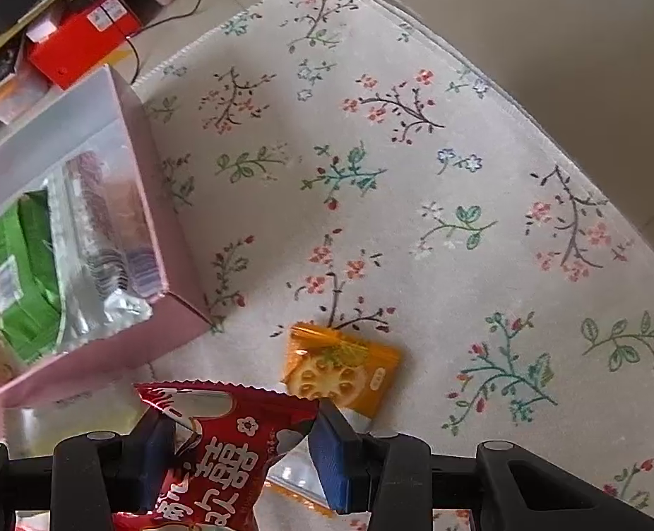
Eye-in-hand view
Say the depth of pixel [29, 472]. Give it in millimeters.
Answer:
77 millimeters or so.
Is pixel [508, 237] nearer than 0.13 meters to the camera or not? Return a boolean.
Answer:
false
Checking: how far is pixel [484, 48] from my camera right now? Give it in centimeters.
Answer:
It's 69.0 centimeters away.
